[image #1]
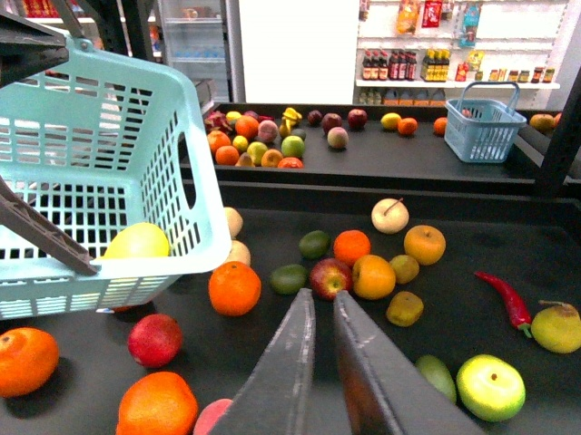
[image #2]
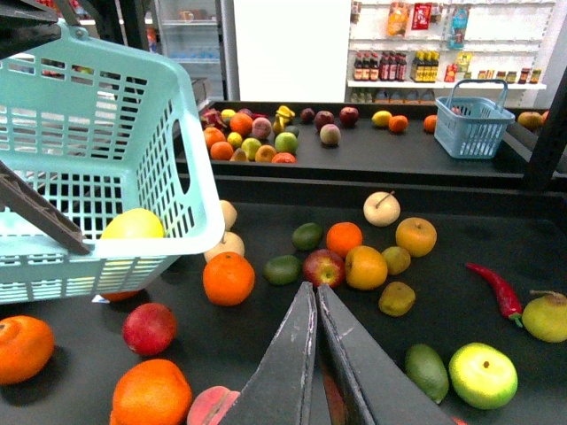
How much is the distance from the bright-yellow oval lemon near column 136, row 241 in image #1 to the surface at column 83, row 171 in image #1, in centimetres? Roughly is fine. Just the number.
19
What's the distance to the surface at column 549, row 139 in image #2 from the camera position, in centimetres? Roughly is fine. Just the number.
88
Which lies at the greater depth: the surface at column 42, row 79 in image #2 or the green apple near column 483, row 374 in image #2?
green apple near column 483, row 374 in image #2
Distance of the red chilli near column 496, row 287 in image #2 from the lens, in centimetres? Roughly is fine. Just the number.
68
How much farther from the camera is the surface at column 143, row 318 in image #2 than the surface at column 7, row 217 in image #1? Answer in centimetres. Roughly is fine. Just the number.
32
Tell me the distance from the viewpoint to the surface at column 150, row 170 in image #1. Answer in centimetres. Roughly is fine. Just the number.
53
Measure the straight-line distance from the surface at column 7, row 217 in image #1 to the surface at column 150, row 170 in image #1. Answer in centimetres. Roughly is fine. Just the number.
31
